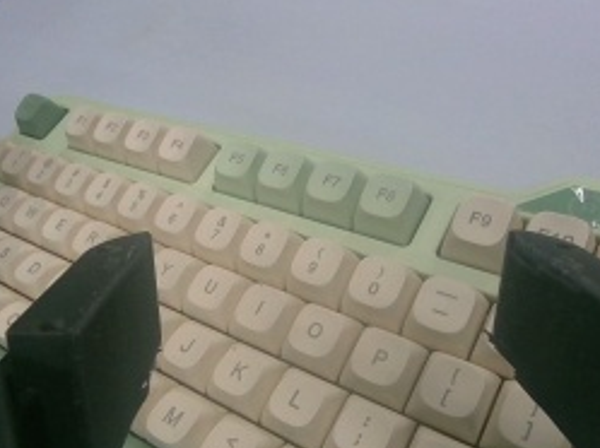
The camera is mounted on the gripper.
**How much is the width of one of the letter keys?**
about 1.7 cm

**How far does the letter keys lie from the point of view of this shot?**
about 14.3 cm

